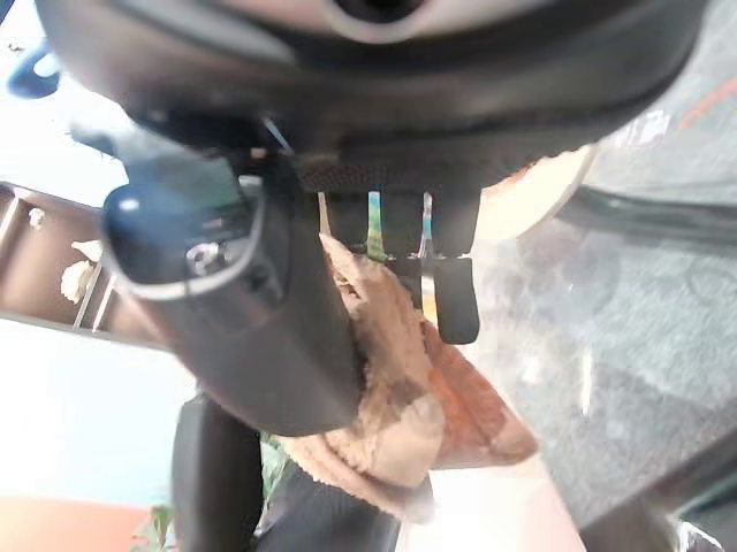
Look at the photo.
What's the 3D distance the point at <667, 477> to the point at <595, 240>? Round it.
0.57 metres
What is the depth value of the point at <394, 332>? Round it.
0.10 metres
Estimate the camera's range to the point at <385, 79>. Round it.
0.05 metres
